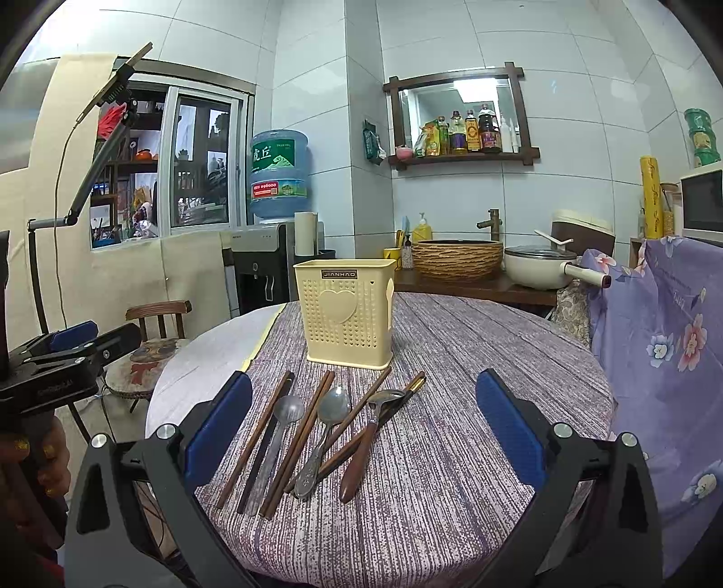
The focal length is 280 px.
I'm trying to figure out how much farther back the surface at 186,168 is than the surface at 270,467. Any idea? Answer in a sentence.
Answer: The distance from the camera to the surface at 186,168 exceeds that to the surface at 270,467 by 77 centimetres.
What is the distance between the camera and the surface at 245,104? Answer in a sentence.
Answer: In this image, the depth of the surface at 245,104 is roughly 109 centimetres.
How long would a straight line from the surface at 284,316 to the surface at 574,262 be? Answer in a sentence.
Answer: A string stretched from the surface at 284,316 to the surface at 574,262 would measure 89 centimetres.
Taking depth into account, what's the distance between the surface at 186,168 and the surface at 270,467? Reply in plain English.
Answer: Straight-line distance, the surface at 186,168 to the surface at 270,467: 126 centimetres.
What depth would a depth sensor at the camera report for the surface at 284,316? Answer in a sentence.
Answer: The surface at 284,316 sits 65 centimetres from the camera.
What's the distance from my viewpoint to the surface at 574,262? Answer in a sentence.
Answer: The distance from the camera to the surface at 574,262 is 71 centimetres.
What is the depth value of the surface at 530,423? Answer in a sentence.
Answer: From the look of it, the surface at 530,423 is 7 centimetres from the camera.
